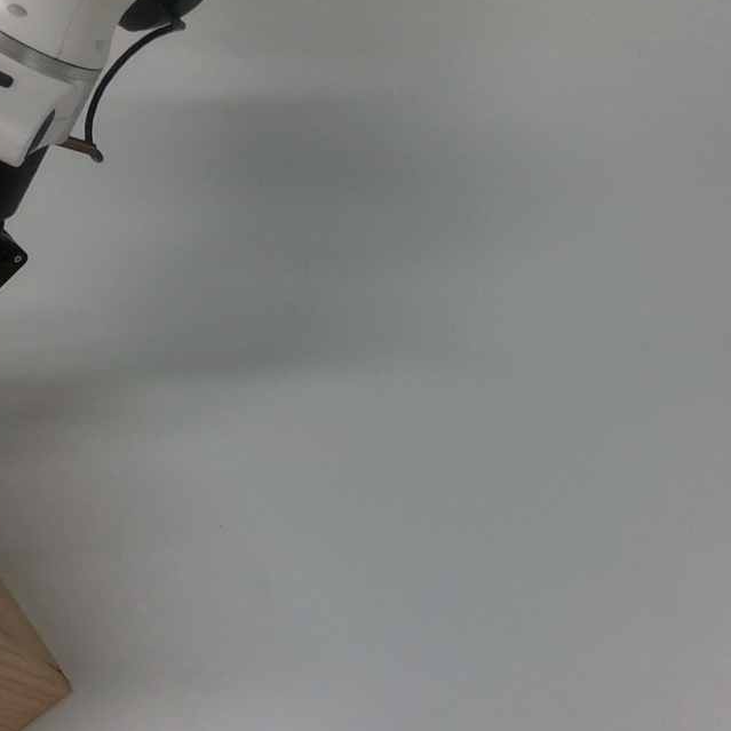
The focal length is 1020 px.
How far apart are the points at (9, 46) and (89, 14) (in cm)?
4.2
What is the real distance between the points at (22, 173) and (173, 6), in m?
0.148
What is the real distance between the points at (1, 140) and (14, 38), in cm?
5.8
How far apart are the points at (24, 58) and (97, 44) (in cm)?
4.0
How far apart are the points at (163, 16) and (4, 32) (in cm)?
14.8
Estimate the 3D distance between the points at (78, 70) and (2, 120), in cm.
6.5
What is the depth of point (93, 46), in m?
0.516
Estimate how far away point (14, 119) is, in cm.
47.1
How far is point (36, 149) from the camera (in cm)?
55.5
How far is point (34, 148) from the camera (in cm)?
55.5
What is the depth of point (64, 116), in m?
0.526
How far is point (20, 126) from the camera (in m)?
0.471
